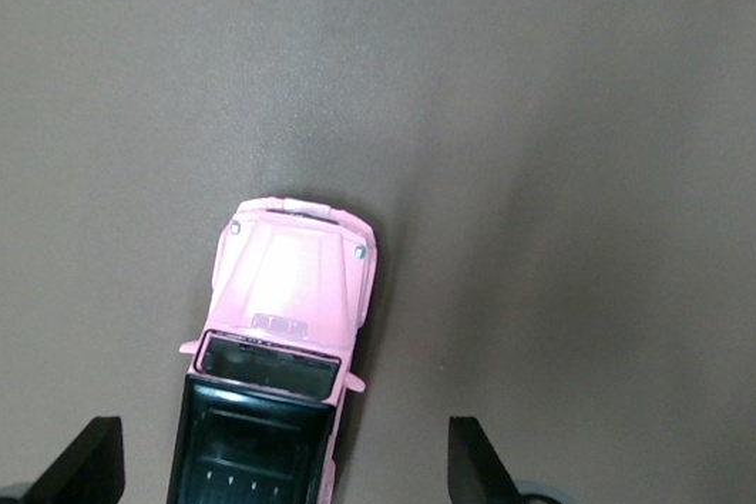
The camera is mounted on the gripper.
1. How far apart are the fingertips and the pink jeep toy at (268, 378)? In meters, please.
0.018
